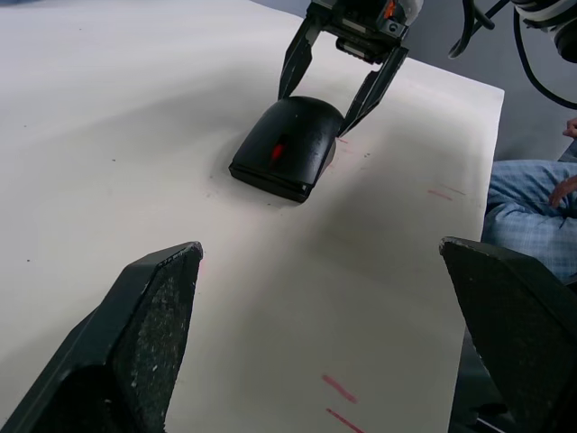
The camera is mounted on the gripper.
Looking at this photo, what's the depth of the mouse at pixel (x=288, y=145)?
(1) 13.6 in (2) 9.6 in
2
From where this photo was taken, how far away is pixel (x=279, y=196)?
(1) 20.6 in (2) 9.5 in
2
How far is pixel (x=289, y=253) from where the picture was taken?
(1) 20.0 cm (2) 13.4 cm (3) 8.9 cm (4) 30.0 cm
1
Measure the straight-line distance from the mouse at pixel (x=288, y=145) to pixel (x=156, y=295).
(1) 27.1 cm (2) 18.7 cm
2
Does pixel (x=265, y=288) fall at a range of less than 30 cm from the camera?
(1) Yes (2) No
1
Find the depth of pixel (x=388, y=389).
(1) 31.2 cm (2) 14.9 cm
2
